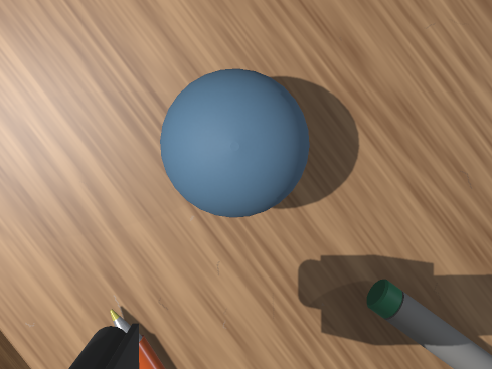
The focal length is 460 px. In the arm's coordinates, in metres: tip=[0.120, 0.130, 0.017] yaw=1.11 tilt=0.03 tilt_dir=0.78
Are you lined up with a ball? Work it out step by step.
Ball: pixel (234, 143)
Going straight down, the gripper lands at: (302, 254)
Offset right in the image ≈ -0.030 m
Offset up in the image ≈ 0.052 m
Image right, in the arm's axes = (cos(yaw), sin(yaw)) = (cos(1.11), sin(1.11)) = (0.445, 0.896)
Image up, in the arm's axes = (-sin(yaw), cos(yaw)) = (-0.896, 0.445)
Move = offset right × image right + offset up × image up = -0.030 × (0.445, 0.896) + 0.052 × (-0.896, 0.445) = (-0.060, -0.004) m
Target = tip + move = (0.120, 0.130) + (-0.060, -0.004) = (0.060, 0.126) m
Distance to move = √((-0.060)² + (-0.004)²) = 0.060 m
Lined up (within 0.02 m)? 0.060 ≥ 0.02, so no
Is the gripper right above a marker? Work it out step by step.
Marker: pixel (431, 331)
Going straight down, the gripper lands at: (302, 254)
Offset right in the image ≈ 0.053 m
Offset up in the image ≈ -0.031 m
Image right, in the arm's axes = (cos(yaw), sin(yaw)) = (cos(1.11), sin(1.11)) = (0.445, 0.896)
Image up, in the arm's axes = (-sin(yaw), cos(yaw)) = (-0.896, 0.445)
Move = offset right × image right + offset up × image up = 0.053 × (0.445, 0.896) + (-0.031) × (-0.896, 0.445) = (0.051, 0.034) m
Target = tip + move = (0.120, 0.130) + (0.051, 0.034) = (0.171, 0.164) m
Distance to move = √(0.051² + 0.034²) = 0.061 m
Lined up (within 0.02 m)? 0.061 ≥ 0.02, so no
